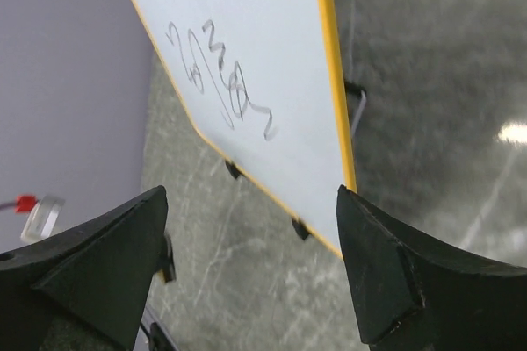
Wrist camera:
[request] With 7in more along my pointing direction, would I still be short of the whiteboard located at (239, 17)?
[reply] No.
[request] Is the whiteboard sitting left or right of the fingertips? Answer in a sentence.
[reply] Pretty sure it's left.
